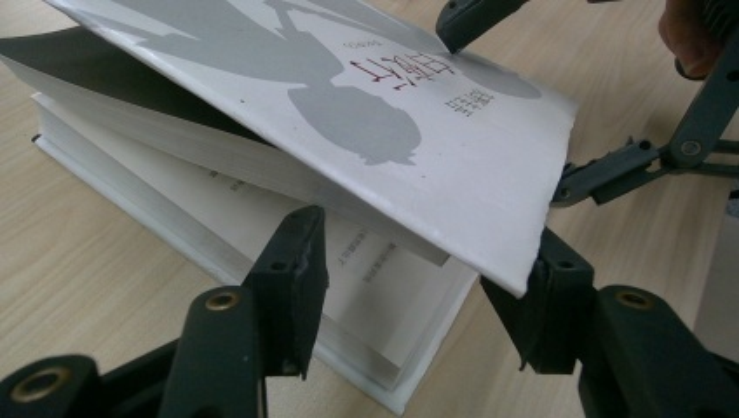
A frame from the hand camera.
Pick the nearer of the surface at 654,107 and the surface at 337,128. Answer in a sentence.
Answer: I'd say the surface at 337,128.
Pick the nearer of the surface at 182,204 and the surface at 307,319. Answer in a sentence.
Answer: I'd say the surface at 307,319.
Pick the nearer of the surface at 415,190 and the surface at 63,166. Answer in a sentence.
Answer: I'd say the surface at 415,190.
What depth does the camera see the surface at 539,289 at? Answer in a sentence.
Answer: The depth is 2.8 inches.
